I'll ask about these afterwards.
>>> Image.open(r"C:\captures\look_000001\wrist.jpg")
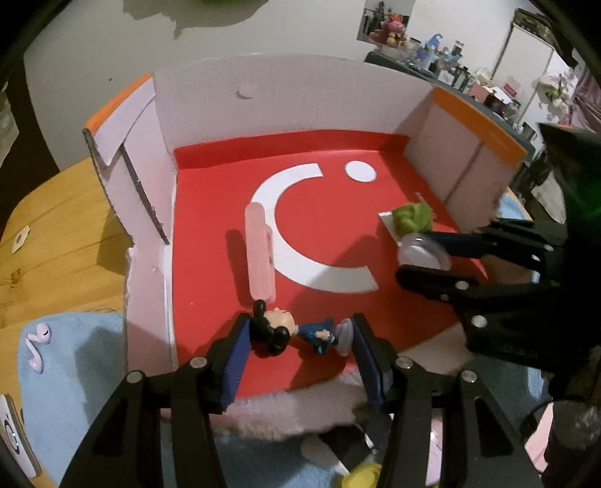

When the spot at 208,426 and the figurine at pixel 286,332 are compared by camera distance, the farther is the figurine at pixel 286,332.
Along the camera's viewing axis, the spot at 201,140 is 6.8 inches out.
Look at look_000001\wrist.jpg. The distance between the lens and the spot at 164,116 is 5.4 inches.
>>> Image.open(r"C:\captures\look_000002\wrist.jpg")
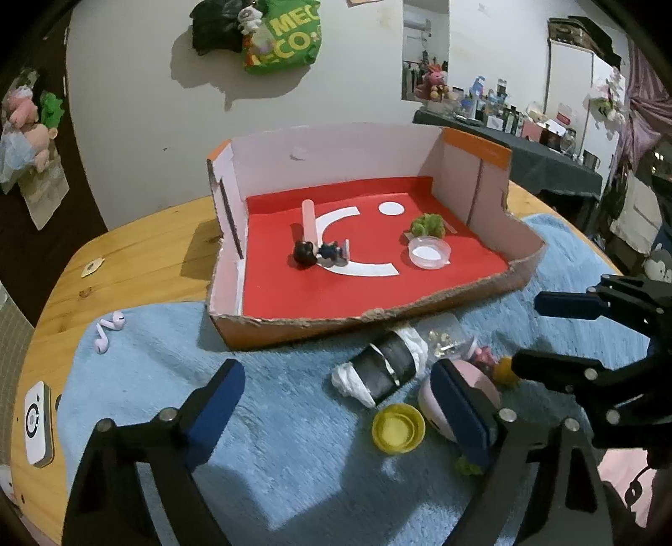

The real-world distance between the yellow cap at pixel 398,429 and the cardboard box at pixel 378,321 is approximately 2.6 inches.
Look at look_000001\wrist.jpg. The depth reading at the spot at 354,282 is 6.0 inches.
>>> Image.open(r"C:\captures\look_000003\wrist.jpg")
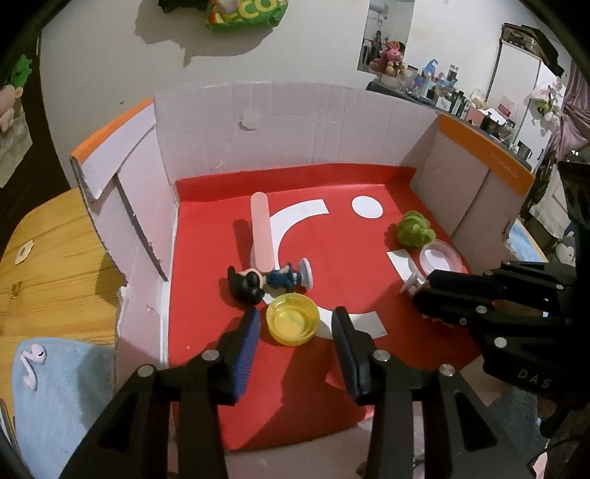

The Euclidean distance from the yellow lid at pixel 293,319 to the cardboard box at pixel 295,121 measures 6.1 inches.
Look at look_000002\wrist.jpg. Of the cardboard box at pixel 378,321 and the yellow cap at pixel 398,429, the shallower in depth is the yellow cap.
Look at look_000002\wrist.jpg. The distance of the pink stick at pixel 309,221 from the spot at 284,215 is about 2.9 inches.
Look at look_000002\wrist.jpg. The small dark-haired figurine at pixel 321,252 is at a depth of 9.0 inches.
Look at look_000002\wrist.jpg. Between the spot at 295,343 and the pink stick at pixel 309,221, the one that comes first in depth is the spot at 295,343.
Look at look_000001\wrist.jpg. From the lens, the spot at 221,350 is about 3.0 inches away.
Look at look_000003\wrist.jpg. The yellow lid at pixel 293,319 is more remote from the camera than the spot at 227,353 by 1.8 inches.
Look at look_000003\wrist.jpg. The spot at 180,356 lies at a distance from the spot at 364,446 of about 4.5 inches.
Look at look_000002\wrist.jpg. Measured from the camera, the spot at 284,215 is 11.9 inches away.
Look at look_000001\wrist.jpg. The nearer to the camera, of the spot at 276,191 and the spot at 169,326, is the spot at 169,326.
